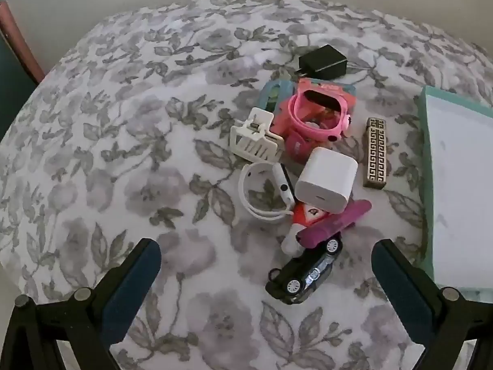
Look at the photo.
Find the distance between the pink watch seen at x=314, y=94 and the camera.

About 23.8 centimetres.

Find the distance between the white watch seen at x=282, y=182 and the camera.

About 21.0 centimetres.

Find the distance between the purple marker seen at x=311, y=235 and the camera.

About 17.5 centimetres.

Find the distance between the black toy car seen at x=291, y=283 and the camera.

About 16.7 centimetres.

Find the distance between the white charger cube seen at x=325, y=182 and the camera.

About 19.0 centimetres.

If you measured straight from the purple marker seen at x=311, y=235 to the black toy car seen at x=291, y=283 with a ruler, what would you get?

Looks like 3.8 centimetres.

